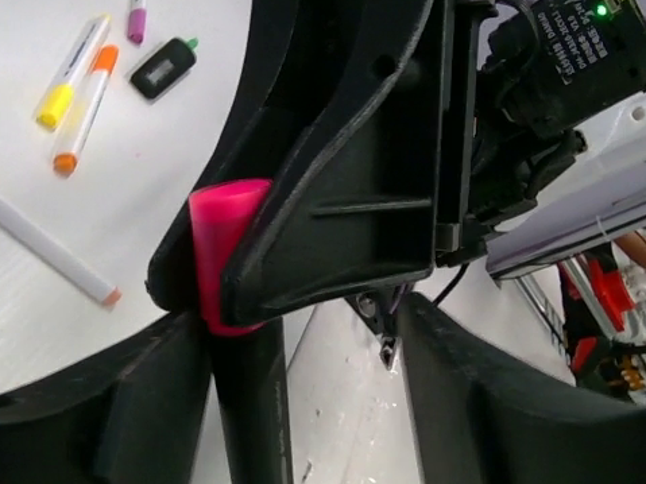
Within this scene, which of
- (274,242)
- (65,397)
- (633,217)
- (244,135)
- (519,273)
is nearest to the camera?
(65,397)

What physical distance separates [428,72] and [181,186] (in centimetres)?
28.6

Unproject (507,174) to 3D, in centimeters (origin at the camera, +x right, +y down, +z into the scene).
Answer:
(9.8, -3.6, 27.8)

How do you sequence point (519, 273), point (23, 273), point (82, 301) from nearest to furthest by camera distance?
point (23, 273)
point (82, 301)
point (519, 273)

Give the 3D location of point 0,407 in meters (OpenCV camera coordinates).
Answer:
(-0.043, 0.022, 0.070)

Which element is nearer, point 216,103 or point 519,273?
point 216,103

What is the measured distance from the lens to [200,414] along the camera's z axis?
0.132 metres

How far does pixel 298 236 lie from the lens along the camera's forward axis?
136mm

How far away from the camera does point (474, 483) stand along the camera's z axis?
0.075 metres

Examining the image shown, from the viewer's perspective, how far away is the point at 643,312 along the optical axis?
4.914 feet

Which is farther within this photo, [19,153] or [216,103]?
[216,103]

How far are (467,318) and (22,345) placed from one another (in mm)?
581

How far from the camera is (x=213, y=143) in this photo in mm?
459

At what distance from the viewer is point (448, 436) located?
0.294ft

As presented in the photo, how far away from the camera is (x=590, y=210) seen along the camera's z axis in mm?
796

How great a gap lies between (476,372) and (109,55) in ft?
1.284

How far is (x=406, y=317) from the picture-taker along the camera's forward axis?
13.4cm

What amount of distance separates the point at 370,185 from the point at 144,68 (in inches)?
12.57

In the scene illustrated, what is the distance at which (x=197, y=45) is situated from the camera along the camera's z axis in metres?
0.497

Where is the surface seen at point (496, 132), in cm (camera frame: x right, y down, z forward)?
(8.7, -5.4, 26.2)

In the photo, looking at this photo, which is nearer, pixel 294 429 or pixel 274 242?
pixel 274 242

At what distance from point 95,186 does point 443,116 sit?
260mm

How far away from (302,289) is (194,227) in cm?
3.2
